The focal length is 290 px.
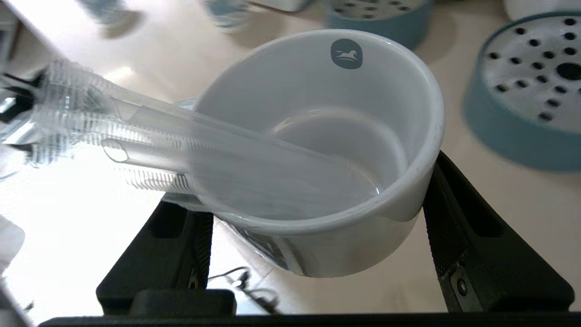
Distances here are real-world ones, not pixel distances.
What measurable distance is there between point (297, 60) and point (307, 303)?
0.187 meters

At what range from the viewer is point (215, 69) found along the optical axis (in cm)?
41.2

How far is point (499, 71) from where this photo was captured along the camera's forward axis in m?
0.230

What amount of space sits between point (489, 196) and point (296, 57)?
0.208m

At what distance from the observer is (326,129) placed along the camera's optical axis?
5.10 inches

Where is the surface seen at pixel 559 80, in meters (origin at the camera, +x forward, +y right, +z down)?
(0.213, 0.197, -0.060)

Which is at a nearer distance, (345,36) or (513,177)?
(345,36)

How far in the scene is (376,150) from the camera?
125 millimetres

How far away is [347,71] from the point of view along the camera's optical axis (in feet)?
0.372

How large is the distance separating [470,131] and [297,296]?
0.210 meters

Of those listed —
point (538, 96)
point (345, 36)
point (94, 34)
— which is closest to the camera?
point (345, 36)

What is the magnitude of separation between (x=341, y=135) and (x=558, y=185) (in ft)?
0.677

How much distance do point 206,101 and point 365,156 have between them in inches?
2.74

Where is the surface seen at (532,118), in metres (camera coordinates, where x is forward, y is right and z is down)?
(0.203, 0.169, -0.031)

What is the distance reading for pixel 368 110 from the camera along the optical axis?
0.396ft

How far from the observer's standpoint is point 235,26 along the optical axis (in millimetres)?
413

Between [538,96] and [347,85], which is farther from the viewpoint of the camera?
[538,96]

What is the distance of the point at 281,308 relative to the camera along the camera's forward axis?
0.231m

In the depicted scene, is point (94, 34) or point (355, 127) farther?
point (94, 34)

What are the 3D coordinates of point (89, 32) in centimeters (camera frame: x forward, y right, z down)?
(59.5, -41.3, -26.6)

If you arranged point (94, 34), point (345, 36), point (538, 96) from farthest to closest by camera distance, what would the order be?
point (94, 34), point (538, 96), point (345, 36)

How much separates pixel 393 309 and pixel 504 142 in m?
0.159

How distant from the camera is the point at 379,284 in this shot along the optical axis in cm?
21.9
